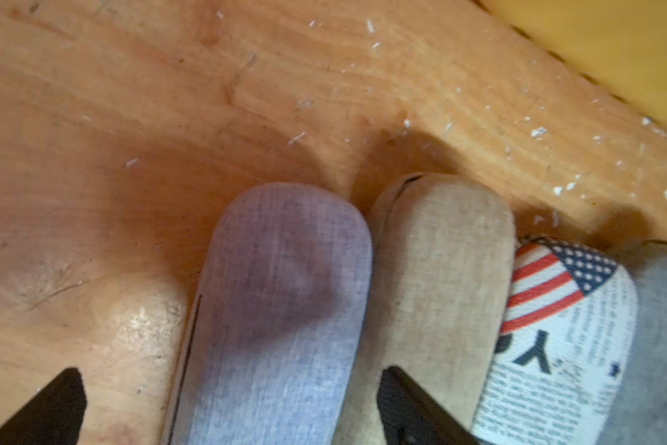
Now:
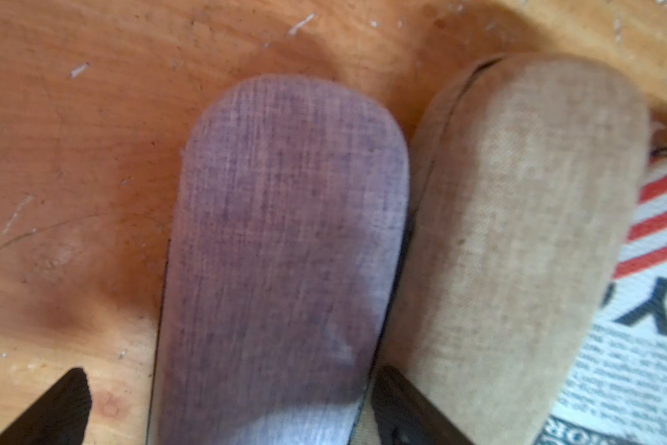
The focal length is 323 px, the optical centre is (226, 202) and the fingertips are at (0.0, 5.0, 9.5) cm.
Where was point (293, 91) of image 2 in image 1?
[296, 198]
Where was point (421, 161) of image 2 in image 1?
[376, 244]
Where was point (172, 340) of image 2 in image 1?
[202, 374]
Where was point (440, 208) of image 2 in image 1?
[383, 278]
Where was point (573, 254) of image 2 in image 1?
[471, 312]
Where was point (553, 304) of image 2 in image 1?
[461, 348]
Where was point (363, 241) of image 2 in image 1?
[340, 303]
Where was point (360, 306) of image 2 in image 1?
[336, 350]
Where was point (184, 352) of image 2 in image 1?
[211, 383]
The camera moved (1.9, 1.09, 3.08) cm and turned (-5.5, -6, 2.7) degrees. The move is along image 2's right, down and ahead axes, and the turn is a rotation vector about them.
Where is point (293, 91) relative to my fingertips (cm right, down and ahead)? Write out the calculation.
Same point in image 1: (296, 198)
Lens distortion: small, but non-square pixels can throw off triangulation
Depth ≈ 7.6 cm
Right of the camera ≈ 1.6 cm
Down from the camera ≈ -2.4 cm
From the fingertips = (right, down, depth) − fingertips = (1.6, -2.4, 7.6) − (0.0, 5.0, 9.5) = (1.6, -7.4, -1.9) cm
Would closing now pinch that exact spot? no
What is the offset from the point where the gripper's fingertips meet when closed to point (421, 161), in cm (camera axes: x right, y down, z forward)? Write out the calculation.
Same point in image 1: (376, 244)
Lens distortion: small, but non-square pixels can throw off triangulation
Depth ≈ 8.7 cm
Right of the camera = (x − centre x) × depth / focal length = (421 − 226) × 8.7 / 323 = 5.3 cm
Down from the camera = (y − centre y) × depth / focal length = (161 − 202) × 8.7 / 323 = -1.1 cm
From the fingertips = (right, down, depth) − fingertips = (5.3, -1.1, 8.7) − (0.0, 5.0, 9.5) = (5.3, -6.1, -0.8) cm
Would closing now pinch that exact spot? no
